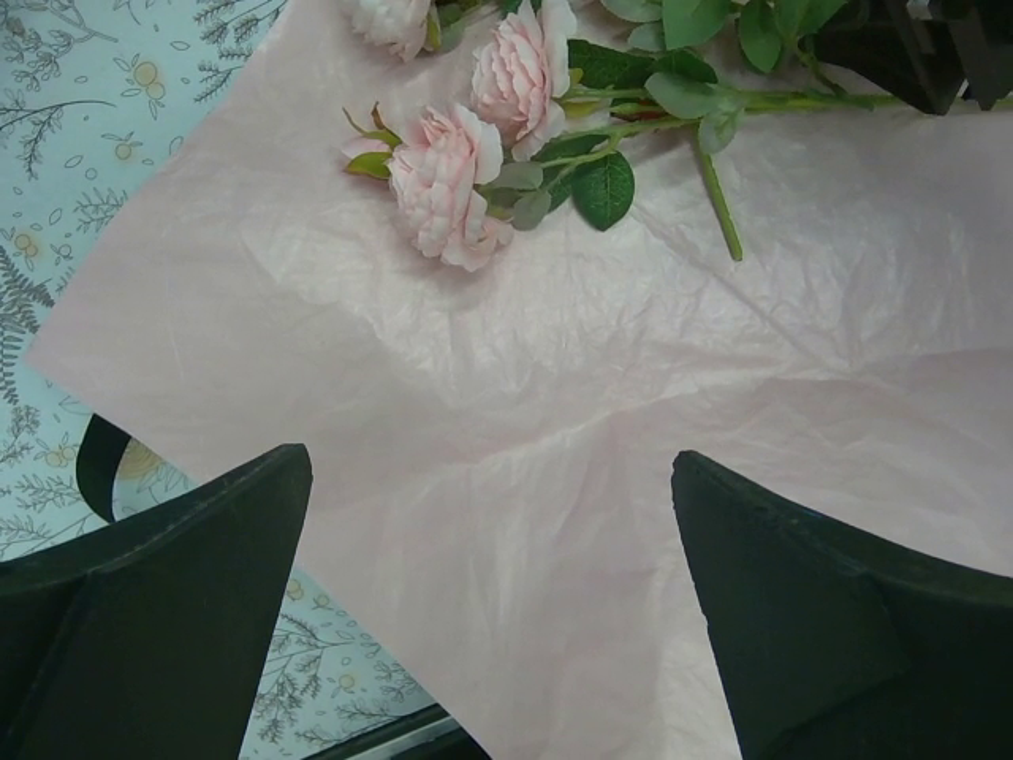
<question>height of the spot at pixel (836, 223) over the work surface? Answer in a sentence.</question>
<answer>Its height is 0 mm.</answer>
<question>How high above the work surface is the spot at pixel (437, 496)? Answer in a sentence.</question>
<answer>It's 18 mm up.</answer>
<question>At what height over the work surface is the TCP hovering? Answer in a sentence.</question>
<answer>I'd estimate 196 mm.</answer>
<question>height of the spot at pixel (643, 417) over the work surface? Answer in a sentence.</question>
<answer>It's 0 mm up.</answer>
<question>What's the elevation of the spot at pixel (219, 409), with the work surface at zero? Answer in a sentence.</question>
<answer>Its height is 21 mm.</answer>
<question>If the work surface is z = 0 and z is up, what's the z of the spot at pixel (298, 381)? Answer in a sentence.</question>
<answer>Its height is 16 mm.</answer>
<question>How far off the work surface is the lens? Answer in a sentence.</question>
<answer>It's 341 mm up.</answer>
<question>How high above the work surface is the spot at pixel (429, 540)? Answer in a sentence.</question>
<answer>It's 27 mm up.</answer>
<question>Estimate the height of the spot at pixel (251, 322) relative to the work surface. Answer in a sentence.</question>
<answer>Its height is 17 mm.</answer>
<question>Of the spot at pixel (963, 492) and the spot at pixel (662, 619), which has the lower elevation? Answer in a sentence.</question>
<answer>It's the spot at pixel (963, 492).</answer>
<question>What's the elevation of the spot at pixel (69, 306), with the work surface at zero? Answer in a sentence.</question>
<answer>Its height is 25 mm.</answer>
